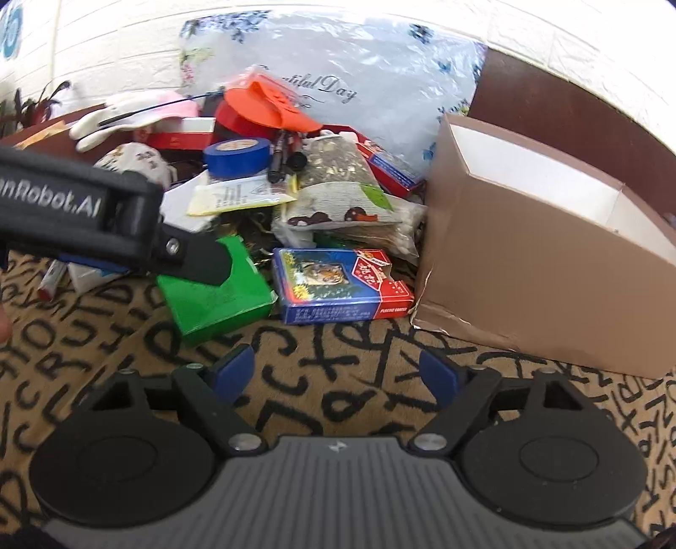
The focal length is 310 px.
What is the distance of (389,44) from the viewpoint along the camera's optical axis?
33.9cm

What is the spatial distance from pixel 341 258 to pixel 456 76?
0.316 m

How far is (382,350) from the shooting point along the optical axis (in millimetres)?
195

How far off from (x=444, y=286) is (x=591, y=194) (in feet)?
1.154

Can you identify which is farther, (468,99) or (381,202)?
(468,99)

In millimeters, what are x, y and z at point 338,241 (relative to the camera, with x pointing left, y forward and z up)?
(0, 259, 28)

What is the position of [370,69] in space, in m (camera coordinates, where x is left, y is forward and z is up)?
(-0.044, 0.366, 0.281)

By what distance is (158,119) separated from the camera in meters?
0.272

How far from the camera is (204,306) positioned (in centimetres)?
17.2

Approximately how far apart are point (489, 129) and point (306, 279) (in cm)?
31.6

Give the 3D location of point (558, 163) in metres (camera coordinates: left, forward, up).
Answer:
(-0.300, 0.333, 0.151)

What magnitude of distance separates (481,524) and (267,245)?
23.6 centimetres

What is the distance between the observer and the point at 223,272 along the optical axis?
0.128m

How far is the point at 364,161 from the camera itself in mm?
259

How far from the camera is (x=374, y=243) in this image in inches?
10.05

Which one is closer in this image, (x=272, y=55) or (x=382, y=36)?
(x=382, y=36)

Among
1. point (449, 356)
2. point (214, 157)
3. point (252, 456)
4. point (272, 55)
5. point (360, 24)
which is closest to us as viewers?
point (252, 456)

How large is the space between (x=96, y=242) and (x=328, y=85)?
425 millimetres

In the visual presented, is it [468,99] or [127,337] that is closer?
[127,337]

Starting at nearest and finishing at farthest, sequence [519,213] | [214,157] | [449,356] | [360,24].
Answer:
[519,213], [449,356], [214,157], [360,24]

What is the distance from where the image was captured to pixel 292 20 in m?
0.345

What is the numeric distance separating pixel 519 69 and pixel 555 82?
5.7 centimetres

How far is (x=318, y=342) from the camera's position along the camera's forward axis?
7.54 inches
